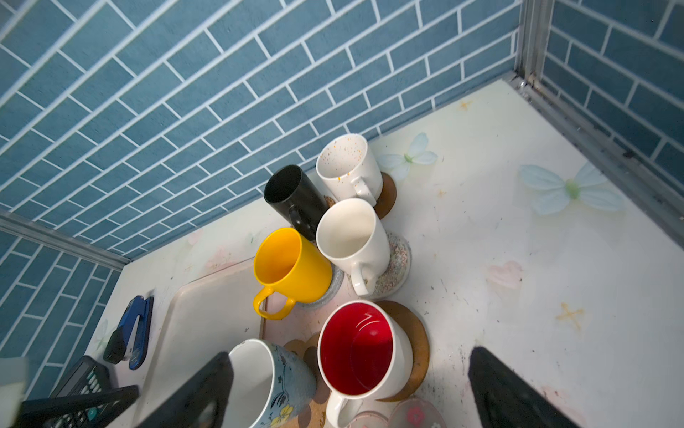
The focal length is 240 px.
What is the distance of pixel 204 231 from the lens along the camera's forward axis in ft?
2.141

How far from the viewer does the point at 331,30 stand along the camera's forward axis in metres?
0.400

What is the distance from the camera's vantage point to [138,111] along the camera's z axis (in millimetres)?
459

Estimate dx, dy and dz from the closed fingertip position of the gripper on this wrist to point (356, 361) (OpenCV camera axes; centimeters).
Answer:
(1.2, 11.3, 21.3)

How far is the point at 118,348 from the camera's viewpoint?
478mm

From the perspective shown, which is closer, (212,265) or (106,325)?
(212,265)

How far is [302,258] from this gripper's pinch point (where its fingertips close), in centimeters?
23.4

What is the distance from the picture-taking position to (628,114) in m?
0.330

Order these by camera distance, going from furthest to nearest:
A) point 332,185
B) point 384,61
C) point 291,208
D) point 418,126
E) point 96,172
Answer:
point 96,172, point 418,126, point 384,61, point 291,208, point 332,185

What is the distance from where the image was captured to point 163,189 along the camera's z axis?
606 mm

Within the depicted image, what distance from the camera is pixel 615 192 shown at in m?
0.293

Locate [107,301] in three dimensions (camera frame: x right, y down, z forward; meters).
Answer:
(-0.744, 0.223, 0.742)

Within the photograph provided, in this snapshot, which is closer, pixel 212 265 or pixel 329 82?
pixel 329 82

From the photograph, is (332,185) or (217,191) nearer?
(332,185)

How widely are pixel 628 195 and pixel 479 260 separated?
18.4 centimetres

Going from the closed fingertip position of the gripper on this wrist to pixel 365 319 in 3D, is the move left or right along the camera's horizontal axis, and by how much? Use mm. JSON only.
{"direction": "right", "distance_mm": 24}

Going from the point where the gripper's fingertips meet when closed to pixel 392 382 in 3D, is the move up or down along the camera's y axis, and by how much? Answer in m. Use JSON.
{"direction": "down", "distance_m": 0.091}

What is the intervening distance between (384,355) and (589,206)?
0.307m

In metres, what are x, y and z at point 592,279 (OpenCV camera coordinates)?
(0.267, 0.057, 0.262)

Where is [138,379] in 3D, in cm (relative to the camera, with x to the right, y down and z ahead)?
(-42.6, 29.3, 48.5)

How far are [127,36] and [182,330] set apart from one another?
0.491 meters

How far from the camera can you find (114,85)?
1.384 feet

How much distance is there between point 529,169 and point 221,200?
685 millimetres

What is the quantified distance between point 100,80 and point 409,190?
0.563 metres

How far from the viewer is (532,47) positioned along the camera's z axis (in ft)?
1.442

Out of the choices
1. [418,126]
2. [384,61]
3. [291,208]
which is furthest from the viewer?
[418,126]

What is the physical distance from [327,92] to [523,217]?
39.3 cm
